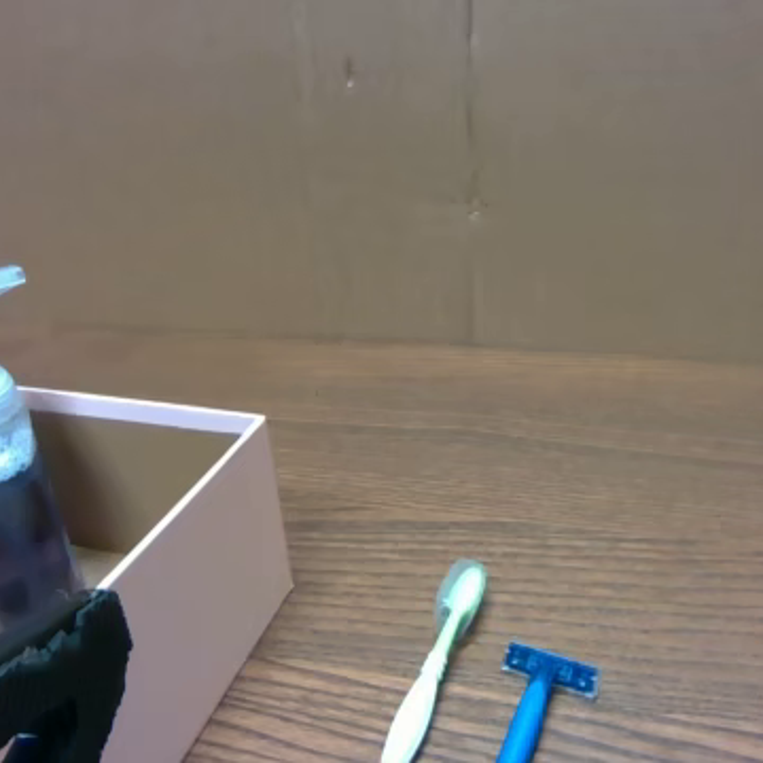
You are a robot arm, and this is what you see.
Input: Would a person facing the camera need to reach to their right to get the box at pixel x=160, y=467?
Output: Yes.
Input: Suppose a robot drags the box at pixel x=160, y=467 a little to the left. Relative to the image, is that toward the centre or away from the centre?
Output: Away from the centre.
